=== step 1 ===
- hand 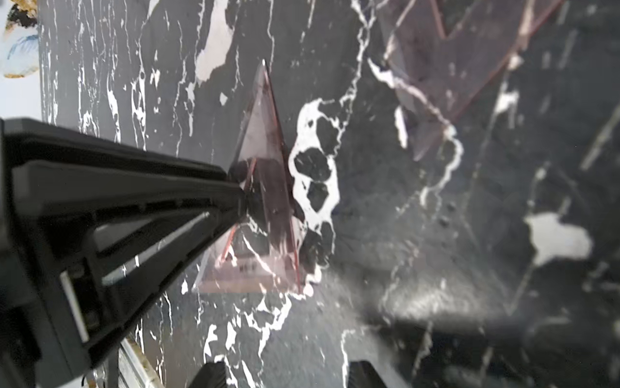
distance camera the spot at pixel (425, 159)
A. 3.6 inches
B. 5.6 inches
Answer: A. 3.6 inches
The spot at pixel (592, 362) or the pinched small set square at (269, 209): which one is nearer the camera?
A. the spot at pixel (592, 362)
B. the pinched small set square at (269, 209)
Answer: A. the spot at pixel (592, 362)
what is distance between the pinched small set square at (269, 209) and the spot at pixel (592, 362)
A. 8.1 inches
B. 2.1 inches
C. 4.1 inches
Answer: C. 4.1 inches
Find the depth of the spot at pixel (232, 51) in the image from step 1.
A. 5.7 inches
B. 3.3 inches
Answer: A. 5.7 inches
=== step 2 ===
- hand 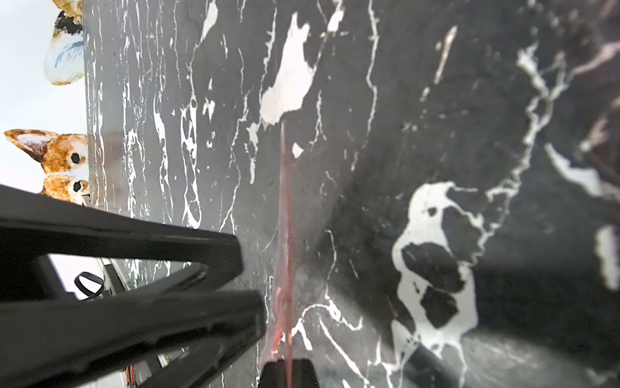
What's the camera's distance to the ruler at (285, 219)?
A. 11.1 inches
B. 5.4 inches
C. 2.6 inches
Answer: B. 5.4 inches
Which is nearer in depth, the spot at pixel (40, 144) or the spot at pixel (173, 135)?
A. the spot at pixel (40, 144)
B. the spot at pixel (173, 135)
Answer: B. the spot at pixel (173, 135)
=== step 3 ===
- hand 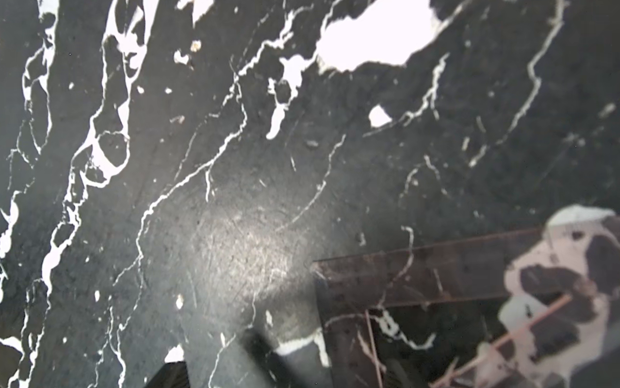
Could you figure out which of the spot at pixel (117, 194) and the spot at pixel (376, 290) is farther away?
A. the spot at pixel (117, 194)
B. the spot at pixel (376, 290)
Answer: A. the spot at pixel (117, 194)
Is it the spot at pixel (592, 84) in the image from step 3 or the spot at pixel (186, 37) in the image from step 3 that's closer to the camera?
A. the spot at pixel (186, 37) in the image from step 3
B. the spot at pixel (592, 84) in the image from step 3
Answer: B. the spot at pixel (592, 84) in the image from step 3
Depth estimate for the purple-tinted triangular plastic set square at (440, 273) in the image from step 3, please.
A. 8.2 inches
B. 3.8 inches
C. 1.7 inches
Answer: B. 3.8 inches
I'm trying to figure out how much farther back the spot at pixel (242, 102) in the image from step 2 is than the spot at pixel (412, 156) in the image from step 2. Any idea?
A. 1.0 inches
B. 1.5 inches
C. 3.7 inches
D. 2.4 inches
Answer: D. 2.4 inches
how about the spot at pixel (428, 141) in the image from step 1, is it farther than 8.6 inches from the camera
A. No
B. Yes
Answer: A. No
